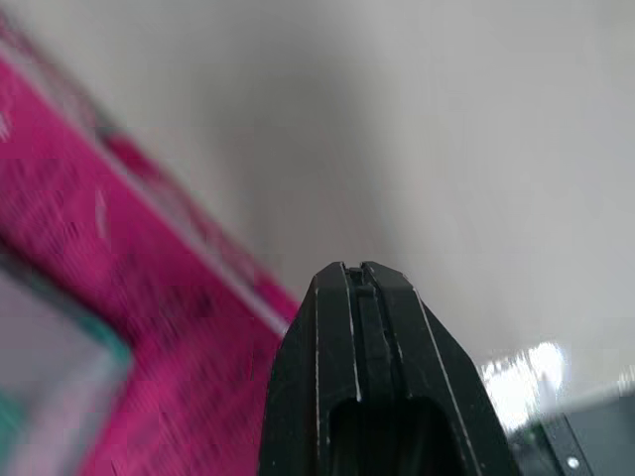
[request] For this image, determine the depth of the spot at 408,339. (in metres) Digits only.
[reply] 0.064
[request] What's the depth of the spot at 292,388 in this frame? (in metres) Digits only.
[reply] 0.058
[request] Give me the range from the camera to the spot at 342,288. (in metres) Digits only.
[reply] 0.076
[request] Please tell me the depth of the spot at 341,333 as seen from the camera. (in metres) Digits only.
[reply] 0.063
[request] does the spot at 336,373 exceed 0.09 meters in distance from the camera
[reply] no
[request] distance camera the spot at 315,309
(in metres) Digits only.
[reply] 0.069
